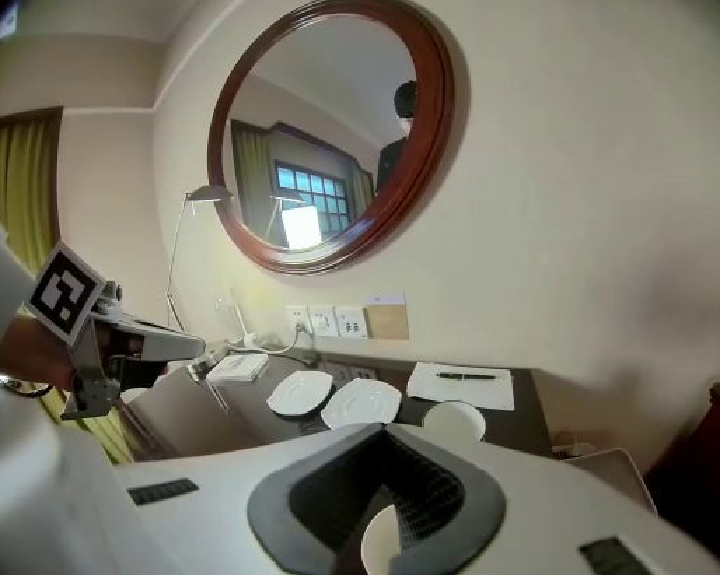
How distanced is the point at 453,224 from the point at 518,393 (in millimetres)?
352

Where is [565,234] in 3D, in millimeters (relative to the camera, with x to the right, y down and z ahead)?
(364, -110, 280)

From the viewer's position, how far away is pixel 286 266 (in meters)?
0.578

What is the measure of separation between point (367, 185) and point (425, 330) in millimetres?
344

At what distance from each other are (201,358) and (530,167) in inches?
41.77

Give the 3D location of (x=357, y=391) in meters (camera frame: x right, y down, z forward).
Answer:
(-0.007, 0.217, 0.410)

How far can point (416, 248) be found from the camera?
42.7cm

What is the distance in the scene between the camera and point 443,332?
0.444m

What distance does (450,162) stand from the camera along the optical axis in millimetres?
352

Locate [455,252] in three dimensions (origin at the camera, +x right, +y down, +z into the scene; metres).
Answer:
(0.187, -0.072, 0.390)

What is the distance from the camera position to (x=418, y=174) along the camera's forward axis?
0.363 meters

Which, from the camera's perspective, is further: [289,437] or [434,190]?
[434,190]

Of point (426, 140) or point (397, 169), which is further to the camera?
point (397, 169)

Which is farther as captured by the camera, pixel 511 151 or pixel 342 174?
pixel 342 174

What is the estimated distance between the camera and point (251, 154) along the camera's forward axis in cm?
56.0

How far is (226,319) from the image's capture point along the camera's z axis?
31.61 inches

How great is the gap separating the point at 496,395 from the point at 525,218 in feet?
1.096

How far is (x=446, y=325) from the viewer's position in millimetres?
437

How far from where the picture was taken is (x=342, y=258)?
49.0 centimetres

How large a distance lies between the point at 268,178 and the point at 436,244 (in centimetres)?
48.1

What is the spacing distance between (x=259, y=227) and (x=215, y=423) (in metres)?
0.535
